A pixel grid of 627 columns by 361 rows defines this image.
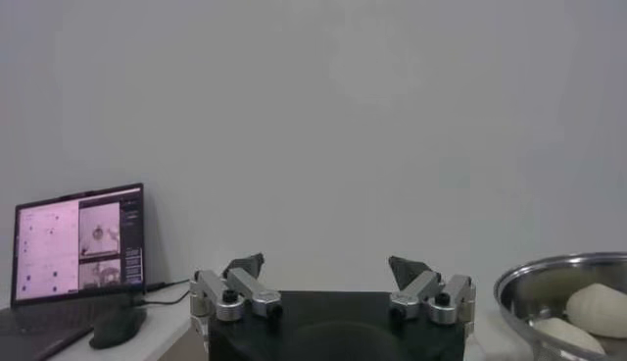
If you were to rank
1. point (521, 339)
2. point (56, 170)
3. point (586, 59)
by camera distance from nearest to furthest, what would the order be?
point (521, 339), point (586, 59), point (56, 170)

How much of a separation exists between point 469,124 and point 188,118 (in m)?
0.612

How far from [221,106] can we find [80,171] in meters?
0.398

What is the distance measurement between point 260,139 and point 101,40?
0.463 m

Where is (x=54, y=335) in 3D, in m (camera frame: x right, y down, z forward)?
(-0.435, 0.255, 0.533)

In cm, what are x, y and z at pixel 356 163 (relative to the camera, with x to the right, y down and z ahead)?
(8.7, -3.9, 68.6)

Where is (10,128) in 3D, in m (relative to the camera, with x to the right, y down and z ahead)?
(-0.773, -0.136, 0.810)

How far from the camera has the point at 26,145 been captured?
2.642ft

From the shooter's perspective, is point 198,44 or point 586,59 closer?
point 586,59

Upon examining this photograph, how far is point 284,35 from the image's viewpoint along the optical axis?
2.295 ft

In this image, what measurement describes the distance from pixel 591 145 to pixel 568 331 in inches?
16.54

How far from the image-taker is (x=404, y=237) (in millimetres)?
676

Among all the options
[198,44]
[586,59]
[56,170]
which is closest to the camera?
[586,59]

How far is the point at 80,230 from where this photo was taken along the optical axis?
2.445 feet

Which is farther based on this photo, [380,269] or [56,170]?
[56,170]

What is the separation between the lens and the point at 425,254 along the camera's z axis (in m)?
0.670

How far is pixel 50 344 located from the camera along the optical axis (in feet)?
1.639

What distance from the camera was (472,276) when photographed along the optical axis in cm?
65.8

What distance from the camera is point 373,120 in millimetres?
678

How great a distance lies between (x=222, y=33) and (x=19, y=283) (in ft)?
2.483

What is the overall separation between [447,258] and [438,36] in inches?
17.82

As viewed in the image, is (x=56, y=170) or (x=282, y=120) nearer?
(x=282, y=120)

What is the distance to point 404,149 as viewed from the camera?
0.670 m
